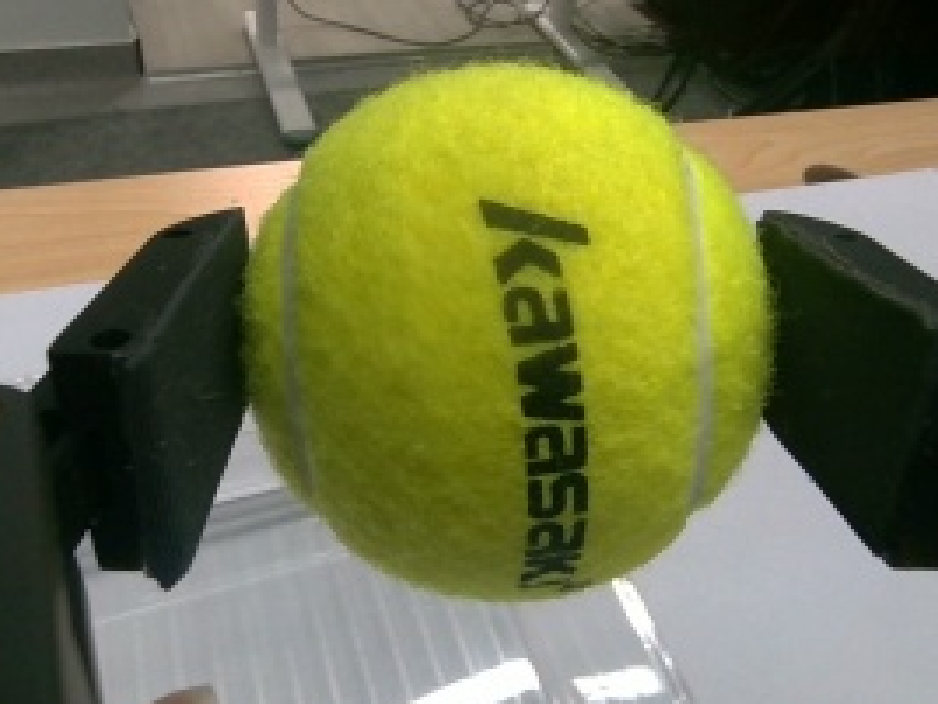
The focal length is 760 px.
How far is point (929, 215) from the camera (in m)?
0.448
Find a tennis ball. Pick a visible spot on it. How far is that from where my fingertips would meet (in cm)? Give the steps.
Where the fingertips would meet: pixel (485, 296), depth ≈ 10.8 cm
Tennis ball: pixel (505, 309), depth ≈ 6.3 cm
Forward = object depth - fingertip depth = 6.3 - 10.8 = -4.5 cm
Right of the fingertips ≈ 0.0 cm
Down from the fingertips ≈ 0.3 cm
Distance = √(forward² + right² + down²) = √((-4.5)² + 0.0² + 0.3²) = 4.5 cm
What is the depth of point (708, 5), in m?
1.891
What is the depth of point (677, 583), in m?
0.258
